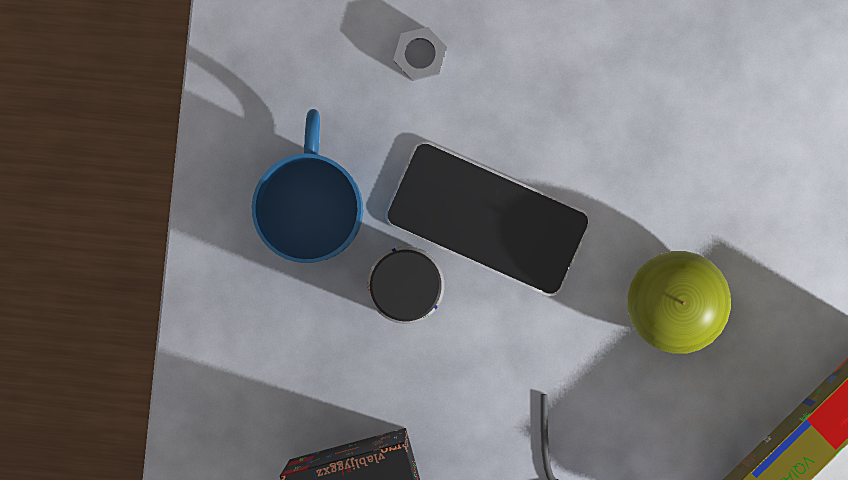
Please give distance of the point at (726, 51) from the jar @ (405, 285). Roughly is fine.
0.3 metres
Camera-to-point at (651, 163) range? Roughly is fine.
2.4 metres
Say how far the point at (659, 260) is from the mug @ (307, 203). Roughly is fine.
0.3 metres
